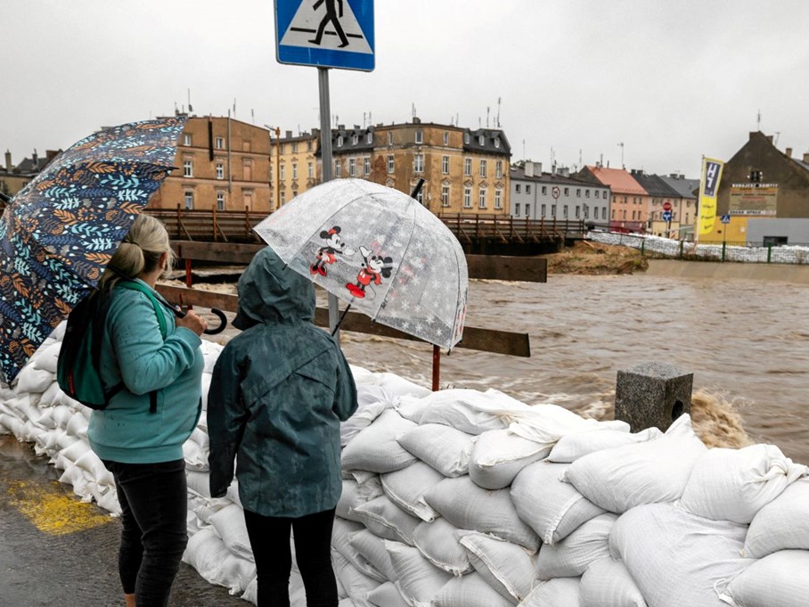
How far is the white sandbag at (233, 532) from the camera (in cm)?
303.3
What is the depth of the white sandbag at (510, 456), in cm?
223.0
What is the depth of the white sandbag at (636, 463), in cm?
201.6
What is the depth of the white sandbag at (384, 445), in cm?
263.3
